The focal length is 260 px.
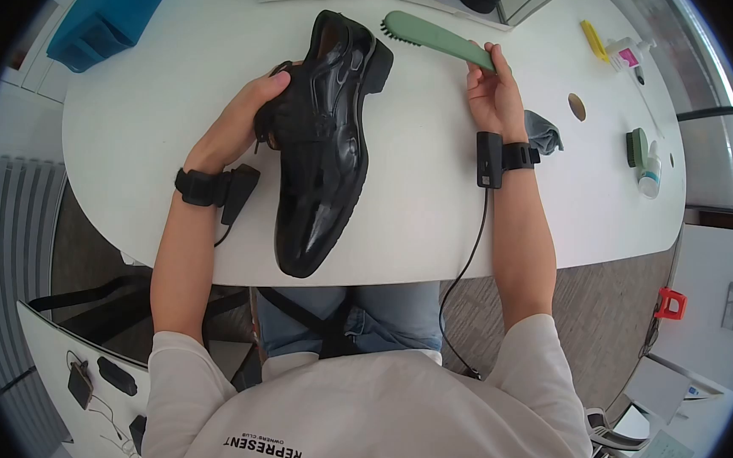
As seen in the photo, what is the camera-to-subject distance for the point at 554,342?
22.4cm

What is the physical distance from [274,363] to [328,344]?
0.11 m

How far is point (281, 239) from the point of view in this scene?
24.1cm

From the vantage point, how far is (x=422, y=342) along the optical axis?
0.47 metres

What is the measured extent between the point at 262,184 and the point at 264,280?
120 millimetres

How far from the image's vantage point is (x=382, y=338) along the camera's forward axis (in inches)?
17.64

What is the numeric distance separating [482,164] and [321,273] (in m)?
0.24

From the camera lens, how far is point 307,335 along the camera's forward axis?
429mm

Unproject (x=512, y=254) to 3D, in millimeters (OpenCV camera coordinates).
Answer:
(191, 32, 303)

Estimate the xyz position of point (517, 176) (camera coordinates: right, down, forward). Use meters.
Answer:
(0.199, -0.071, 0.301)

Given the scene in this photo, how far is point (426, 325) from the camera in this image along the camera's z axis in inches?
18.95

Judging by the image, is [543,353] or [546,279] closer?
[543,353]

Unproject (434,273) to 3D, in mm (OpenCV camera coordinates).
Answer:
(91, 60, 342)

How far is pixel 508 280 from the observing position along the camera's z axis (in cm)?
30.9

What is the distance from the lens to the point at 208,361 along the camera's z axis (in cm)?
24.8

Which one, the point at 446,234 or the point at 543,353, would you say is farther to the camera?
the point at 446,234

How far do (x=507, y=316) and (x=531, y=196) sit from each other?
0.17m

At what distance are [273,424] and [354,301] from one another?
1.036 feet

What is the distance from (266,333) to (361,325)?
184mm

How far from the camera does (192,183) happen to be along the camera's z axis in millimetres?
222
